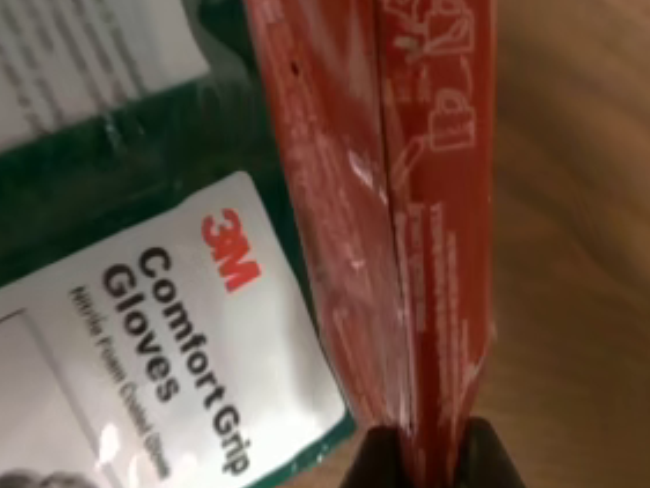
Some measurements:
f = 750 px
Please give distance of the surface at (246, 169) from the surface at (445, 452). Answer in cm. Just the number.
8.8

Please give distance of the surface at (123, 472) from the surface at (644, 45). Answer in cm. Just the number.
18.2

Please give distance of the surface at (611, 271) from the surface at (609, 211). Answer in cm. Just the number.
1.8

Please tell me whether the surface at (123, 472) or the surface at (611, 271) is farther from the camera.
surface at (611, 271)

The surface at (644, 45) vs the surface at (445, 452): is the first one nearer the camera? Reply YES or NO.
NO.

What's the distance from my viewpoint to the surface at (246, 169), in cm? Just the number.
15.5

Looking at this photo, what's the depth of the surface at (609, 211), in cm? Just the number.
21.2

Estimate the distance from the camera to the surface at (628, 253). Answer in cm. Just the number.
21.7

